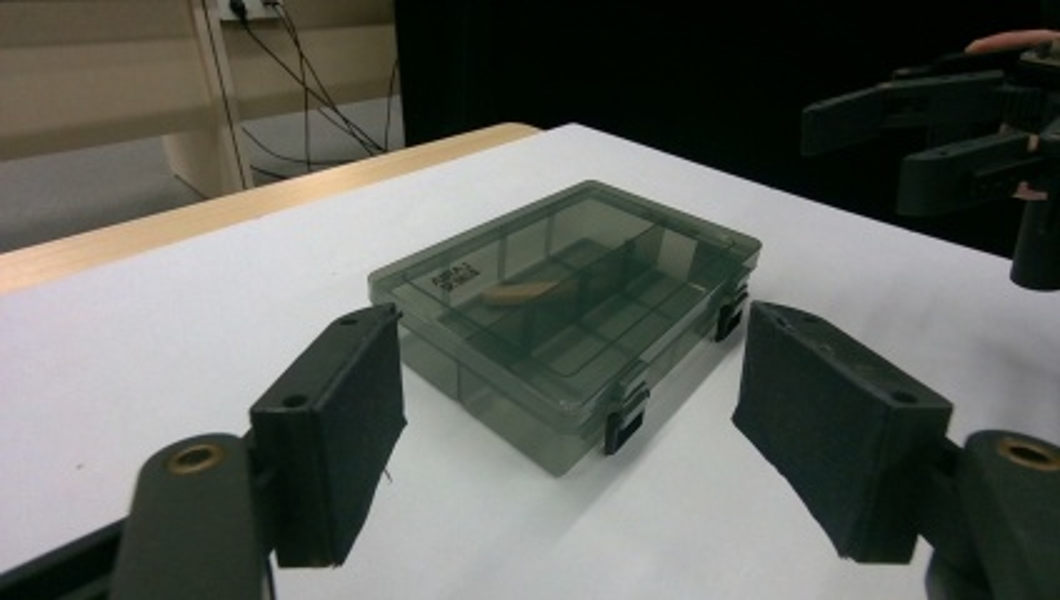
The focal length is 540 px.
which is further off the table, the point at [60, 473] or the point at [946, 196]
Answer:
The point at [946, 196].
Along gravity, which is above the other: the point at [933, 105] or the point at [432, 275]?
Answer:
The point at [933, 105].
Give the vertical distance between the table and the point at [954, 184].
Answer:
Approximately 13.3 cm.
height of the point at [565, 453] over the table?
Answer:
Approximately 1.6 cm.
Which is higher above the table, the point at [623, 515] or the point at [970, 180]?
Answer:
The point at [970, 180].
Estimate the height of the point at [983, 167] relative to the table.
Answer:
Approximately 13.9 cm.
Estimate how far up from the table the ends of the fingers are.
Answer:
Approximately 12.7 cm.
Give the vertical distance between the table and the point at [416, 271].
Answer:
Approximately 3.8 cm.
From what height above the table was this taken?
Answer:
Approximately 19.7 cm.
